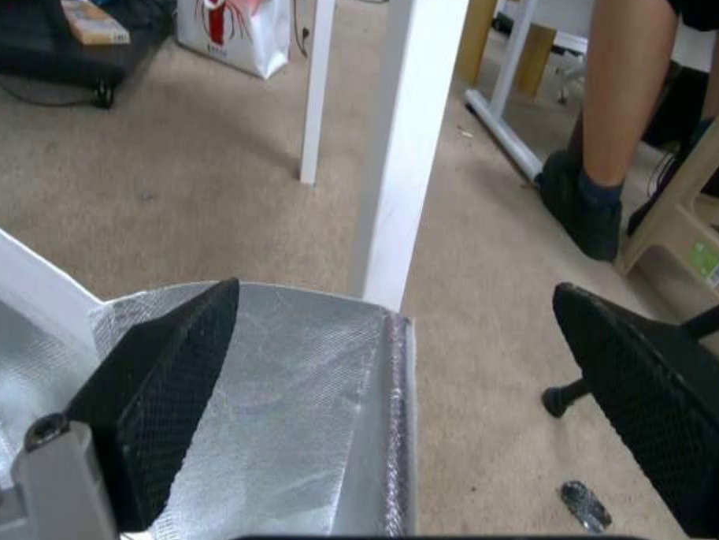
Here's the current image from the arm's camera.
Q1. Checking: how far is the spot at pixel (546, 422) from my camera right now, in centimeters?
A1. Its depth is about 52.8 cm.

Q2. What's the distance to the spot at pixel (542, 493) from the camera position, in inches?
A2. It's 18.0 in away.

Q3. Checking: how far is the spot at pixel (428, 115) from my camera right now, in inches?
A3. Roughly 7.7 in from the viewpoint.

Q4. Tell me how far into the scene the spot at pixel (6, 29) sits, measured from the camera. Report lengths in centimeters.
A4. Estimated at 80.1 cm.

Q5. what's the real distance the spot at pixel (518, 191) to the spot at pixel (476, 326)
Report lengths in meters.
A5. roughly 0.513 m

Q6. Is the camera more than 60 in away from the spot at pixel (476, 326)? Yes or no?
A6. no

